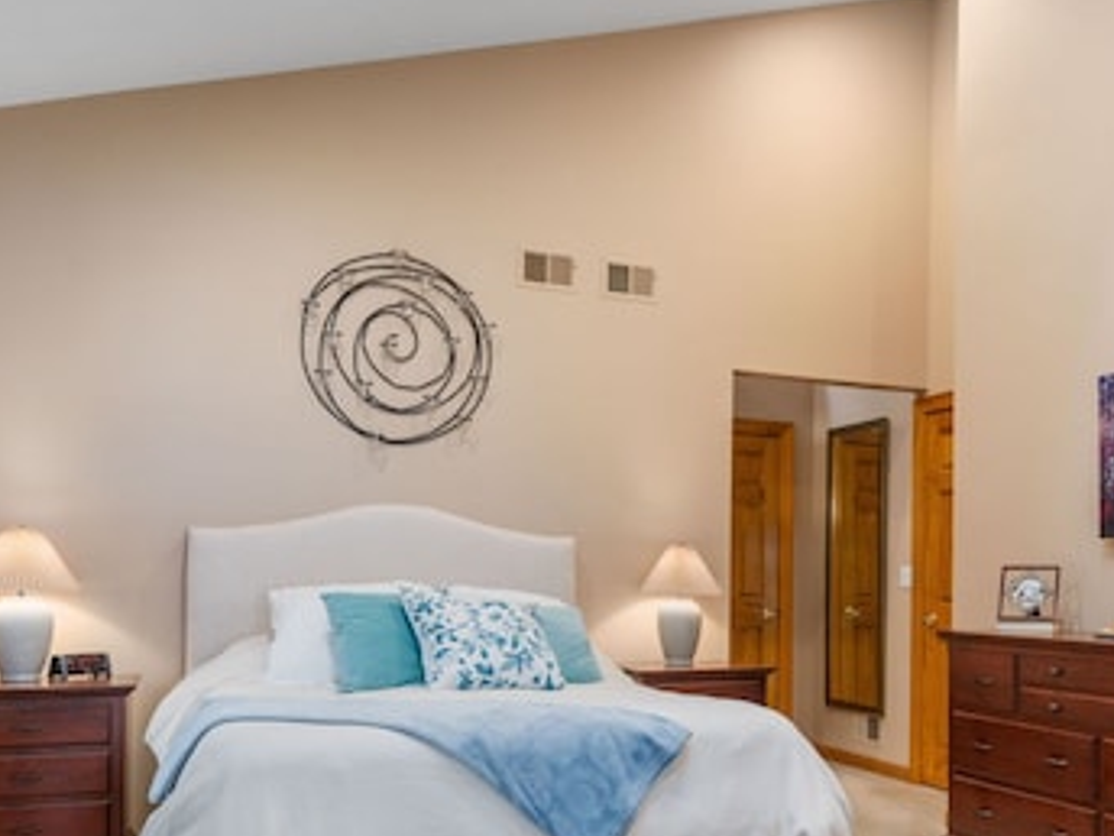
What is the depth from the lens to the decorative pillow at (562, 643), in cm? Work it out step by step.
Opposite edges: (550, 602), (589, 684)
Actual size across the line of sight ≈ 35.6 cm
Apparent size = √((589 - 550)² + (684 - 602)²) = 91 px
Focal length ≈ 1100 px
Depth = focal length · actual size / apparent size = 1100 · 35.6 / 91 = 430.3 cm
